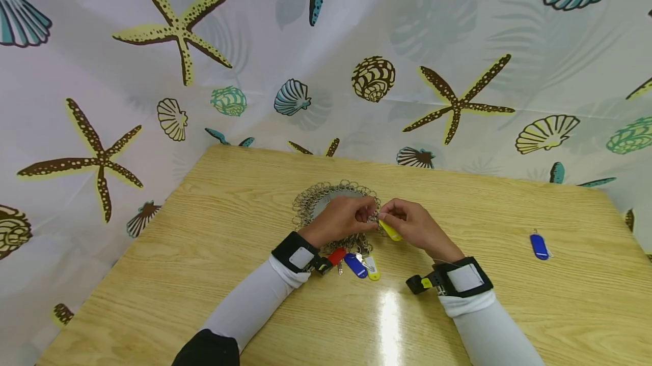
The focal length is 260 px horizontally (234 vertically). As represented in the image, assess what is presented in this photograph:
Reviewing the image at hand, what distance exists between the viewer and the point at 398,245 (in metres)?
0.506

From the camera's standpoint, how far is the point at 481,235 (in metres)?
0.517

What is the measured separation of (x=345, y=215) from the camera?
42.3 centimetres

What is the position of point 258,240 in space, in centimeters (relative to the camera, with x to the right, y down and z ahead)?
(-13.6, 13.2, 52.6)

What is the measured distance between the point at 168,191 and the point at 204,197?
87 mm

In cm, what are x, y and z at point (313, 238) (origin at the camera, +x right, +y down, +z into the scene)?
(-1.7, 10.0, 40.9)

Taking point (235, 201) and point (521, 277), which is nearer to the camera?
point (521, 277)

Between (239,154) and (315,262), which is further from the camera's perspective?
(239,154)

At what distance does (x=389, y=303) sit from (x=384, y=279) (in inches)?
1.70

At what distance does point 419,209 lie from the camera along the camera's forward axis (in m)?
0.429

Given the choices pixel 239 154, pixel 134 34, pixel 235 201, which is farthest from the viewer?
pixel 239 154

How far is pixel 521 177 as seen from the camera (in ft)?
2.007

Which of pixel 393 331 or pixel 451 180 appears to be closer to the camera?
pixel 393 331

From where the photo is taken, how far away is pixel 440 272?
37.8 centimetres

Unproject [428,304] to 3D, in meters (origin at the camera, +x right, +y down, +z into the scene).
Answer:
(0.176, 0.230, 0.433)

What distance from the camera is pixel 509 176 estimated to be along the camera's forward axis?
618 mm

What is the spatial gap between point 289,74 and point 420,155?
1.198ft

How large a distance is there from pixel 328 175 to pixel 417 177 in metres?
0.220

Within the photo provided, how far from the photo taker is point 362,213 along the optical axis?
494 millimetres

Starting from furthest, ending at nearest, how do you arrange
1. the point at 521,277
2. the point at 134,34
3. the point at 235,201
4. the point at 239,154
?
the point at 239,154 > the point at 235,201 > the point at 521,277 > the point at 134,34

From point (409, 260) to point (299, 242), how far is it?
0.736 feet

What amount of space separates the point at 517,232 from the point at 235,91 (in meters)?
0.694

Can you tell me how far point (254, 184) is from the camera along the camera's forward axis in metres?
0.629
